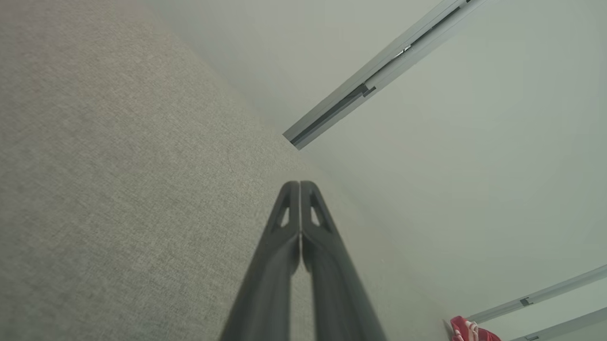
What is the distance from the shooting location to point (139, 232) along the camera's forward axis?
0.17m

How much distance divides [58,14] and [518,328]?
4.979 ft

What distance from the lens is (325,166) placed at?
2.614 ft

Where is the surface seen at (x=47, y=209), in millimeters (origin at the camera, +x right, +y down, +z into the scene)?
(-130, 20, 139)

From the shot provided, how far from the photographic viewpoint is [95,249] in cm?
14.7

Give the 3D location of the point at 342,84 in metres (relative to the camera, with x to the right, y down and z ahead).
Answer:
(0.092, -0.206, 0.668)

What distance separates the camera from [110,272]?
0.15m

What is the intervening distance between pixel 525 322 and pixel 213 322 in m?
1.36

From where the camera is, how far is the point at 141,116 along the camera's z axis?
8.69 inches

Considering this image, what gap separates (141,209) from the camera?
0.18 m

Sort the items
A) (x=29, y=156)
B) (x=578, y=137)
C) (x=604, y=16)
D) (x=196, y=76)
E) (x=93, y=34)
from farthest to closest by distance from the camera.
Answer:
1. (x=578, y=137)
2. (x=604, y=16)
3. (x=196, y=76)
4. (x=93, y=34)
5. (x=29, y=156)

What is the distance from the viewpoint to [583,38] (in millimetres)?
584

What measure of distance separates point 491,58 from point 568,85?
20.9cm

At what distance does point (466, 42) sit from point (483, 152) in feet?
0.97

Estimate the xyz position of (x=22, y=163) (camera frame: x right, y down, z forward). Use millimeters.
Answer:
(-146, -3, 141)

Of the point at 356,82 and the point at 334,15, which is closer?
the point at 334,15

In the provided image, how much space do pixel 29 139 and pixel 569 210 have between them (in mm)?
1175

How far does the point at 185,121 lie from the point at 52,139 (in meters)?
0.11

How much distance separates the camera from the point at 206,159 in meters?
0.25

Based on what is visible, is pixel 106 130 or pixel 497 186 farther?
pixel 497 186

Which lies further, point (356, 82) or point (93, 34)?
point (356, 82)

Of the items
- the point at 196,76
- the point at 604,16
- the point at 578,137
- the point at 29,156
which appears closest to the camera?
the point at 29,156

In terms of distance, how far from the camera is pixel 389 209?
863mm
